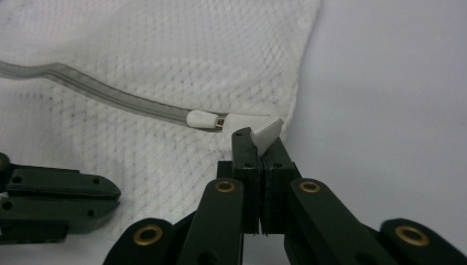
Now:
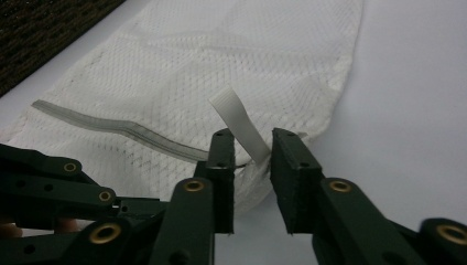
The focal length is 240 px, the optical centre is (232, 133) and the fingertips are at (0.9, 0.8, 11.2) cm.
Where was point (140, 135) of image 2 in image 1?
[71, 79]
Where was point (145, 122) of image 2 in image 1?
[78, 63]
